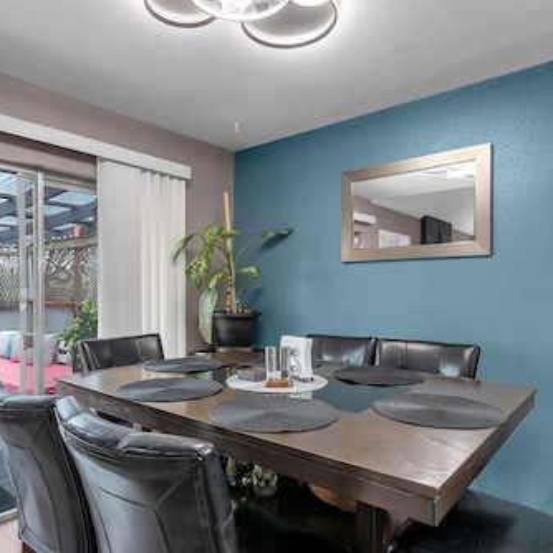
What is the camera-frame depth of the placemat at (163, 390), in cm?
163.3
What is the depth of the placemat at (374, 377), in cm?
189.6
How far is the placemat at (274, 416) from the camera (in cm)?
130.0
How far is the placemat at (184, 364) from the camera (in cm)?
213.4
